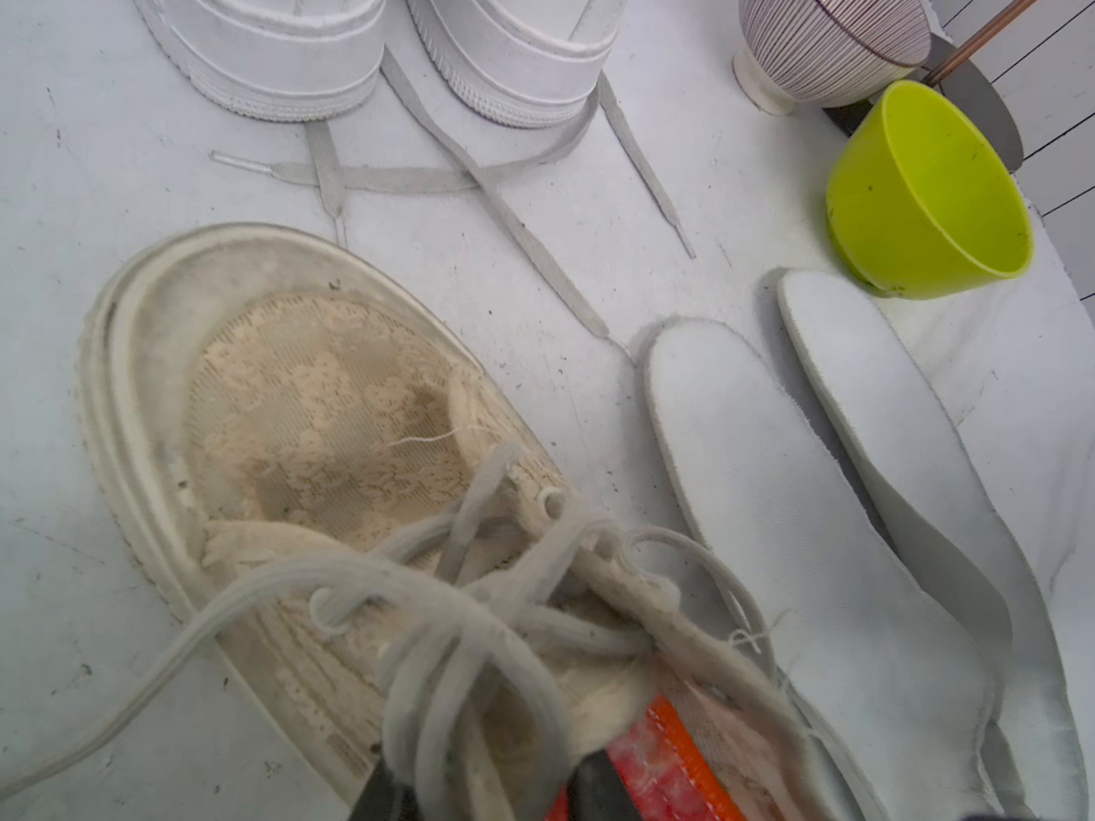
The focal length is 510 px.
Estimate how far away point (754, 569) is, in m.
0.185
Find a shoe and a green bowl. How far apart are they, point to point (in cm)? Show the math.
Shoe: at (283, 62), depth ≈ 16.3 cm
Green bowl: at (923, 226), depth ≈ 24.4 cm
Gap across the image ≈ 27.4 cm
Depth gap = 24.4 − 16.3 = 8.1 cm
Distance = √(gap across the image² + depth gap²) = √(27.4² + 8.1²) = 28.6 cm
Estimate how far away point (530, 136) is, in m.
0.227
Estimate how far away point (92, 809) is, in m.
0.115
